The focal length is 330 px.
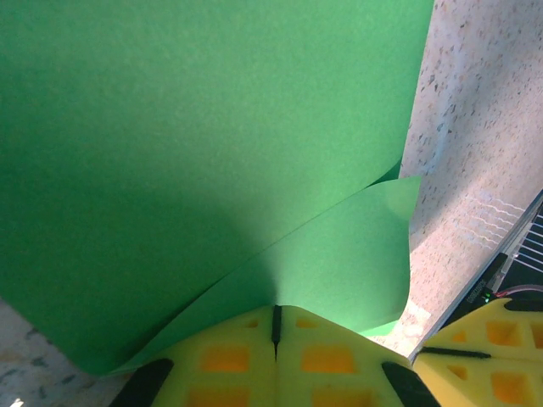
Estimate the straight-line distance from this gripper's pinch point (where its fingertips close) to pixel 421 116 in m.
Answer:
0.081

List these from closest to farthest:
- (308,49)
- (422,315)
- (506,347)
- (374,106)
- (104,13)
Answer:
1. (104,13)
2. (308,49)
3. (374,106)
4. (506,347)
5. (422,315)

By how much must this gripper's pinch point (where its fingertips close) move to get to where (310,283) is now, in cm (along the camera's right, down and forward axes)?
(1.0, -1.0, 0.6)

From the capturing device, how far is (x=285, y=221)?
0.261 ft

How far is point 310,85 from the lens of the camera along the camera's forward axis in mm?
67

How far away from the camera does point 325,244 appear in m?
0.095

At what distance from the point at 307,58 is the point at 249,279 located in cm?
5.0

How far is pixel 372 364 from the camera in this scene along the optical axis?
0.202 feet

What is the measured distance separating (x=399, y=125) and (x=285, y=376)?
76mm

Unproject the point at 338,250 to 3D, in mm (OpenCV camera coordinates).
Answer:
(20, 15, 101)

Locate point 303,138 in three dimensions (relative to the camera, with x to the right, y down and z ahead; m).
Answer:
(0.007, -0.014, 0.072)

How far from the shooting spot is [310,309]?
10.5 centimetres

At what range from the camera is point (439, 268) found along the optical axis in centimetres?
22.6

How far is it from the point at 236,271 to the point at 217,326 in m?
0.014

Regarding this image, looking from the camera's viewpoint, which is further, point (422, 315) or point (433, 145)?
point (422, 315)

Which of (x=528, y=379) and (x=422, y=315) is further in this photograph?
(x=422, y=315)

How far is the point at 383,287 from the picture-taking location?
5.47 inches

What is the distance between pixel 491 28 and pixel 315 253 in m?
0.106

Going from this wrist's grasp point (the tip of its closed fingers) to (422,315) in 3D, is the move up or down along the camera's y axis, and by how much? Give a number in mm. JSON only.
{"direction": "down", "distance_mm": 53}

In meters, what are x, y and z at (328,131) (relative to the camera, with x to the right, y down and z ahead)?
(0.013, -0.017, 0.077)

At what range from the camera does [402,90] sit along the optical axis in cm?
9.1

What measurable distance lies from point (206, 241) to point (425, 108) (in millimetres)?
86

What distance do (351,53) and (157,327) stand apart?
0.070 meters

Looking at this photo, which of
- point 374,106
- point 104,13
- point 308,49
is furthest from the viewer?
point 374,106

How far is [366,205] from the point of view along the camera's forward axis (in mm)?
102

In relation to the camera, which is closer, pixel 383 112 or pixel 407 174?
pixel 383 112

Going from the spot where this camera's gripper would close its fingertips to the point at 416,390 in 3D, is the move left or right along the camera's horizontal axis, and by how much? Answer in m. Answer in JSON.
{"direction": "right", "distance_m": 0.023}
